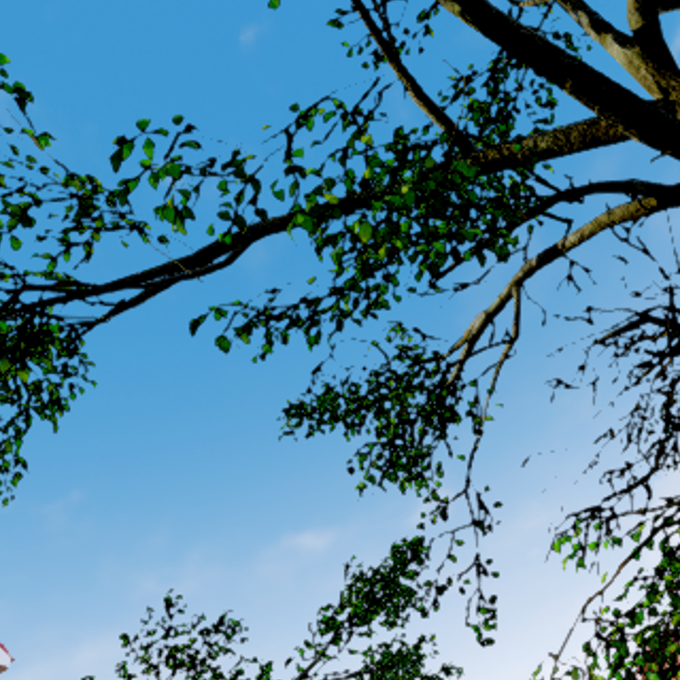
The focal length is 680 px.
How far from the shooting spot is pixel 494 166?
25.2 ft

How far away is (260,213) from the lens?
5838 mm

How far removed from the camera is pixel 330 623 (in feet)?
57.8

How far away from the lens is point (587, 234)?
27.0 feet

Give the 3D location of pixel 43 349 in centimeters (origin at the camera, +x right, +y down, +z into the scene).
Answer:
(-403, 26, 1013)

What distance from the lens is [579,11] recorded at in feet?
25.9

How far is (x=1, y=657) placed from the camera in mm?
10487

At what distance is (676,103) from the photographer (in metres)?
6.30

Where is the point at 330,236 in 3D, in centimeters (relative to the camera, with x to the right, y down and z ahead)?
(-3, -77, 577)

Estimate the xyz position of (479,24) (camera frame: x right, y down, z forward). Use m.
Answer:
(0.83, -1.73, 4.14)

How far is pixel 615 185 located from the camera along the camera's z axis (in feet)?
23.6

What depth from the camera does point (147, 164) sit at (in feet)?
16.0
